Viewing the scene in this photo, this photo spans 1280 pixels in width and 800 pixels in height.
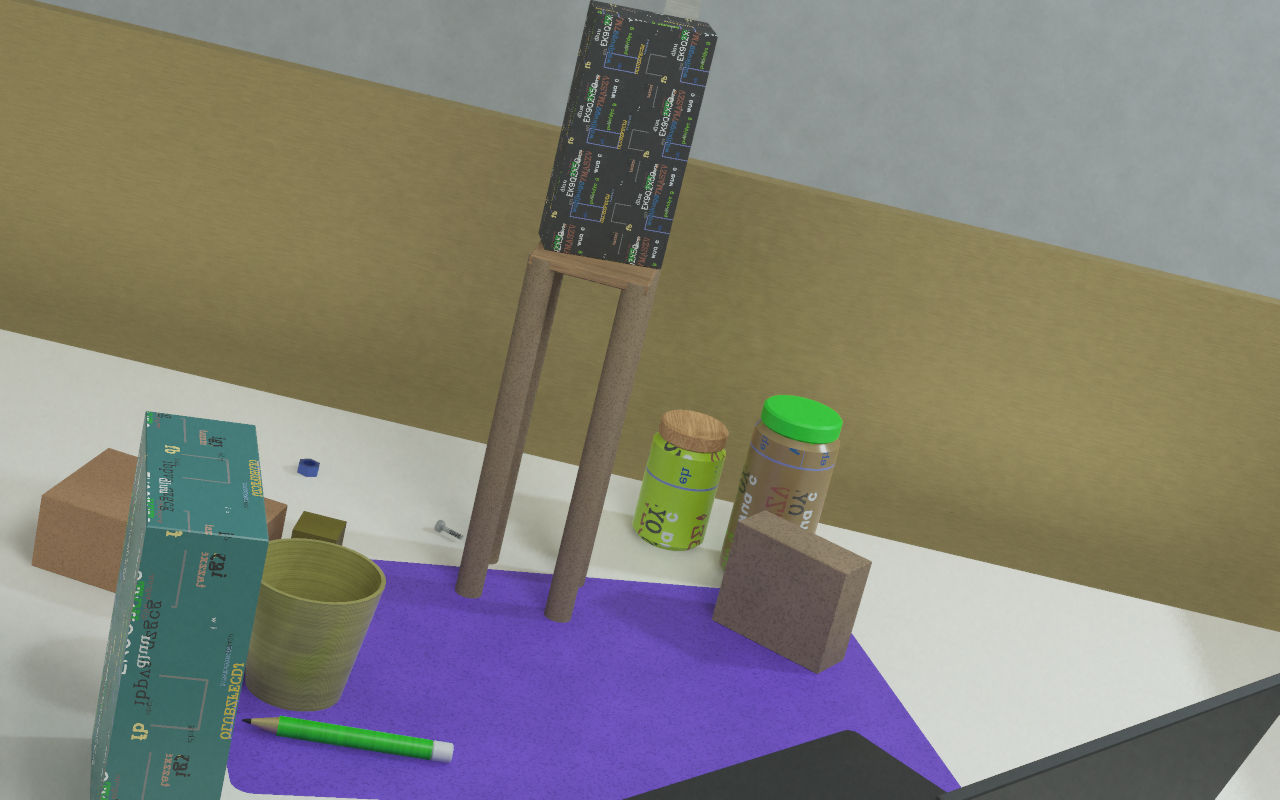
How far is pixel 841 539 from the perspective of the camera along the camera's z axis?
194.8cm

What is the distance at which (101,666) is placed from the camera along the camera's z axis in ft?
4.831

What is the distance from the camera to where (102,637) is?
150.7cm

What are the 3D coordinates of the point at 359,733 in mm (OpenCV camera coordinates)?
(-178, 211, 1444)

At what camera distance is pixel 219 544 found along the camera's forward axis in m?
1.191

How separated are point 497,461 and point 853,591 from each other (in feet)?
0.928

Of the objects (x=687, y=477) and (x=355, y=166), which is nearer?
(x=687, y=477)

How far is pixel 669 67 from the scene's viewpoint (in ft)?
5.154

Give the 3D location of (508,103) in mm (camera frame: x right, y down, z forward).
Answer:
(-259, -583, 4485)

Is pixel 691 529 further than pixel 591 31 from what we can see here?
Yes

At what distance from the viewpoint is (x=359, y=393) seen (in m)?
2.051

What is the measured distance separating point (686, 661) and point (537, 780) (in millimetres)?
233

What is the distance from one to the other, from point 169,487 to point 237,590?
71mm

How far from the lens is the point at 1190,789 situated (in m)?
1.353

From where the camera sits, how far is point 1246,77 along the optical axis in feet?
13.017

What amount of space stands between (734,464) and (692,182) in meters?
0.264

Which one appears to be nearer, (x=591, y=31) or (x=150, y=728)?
(x=150, y=728)
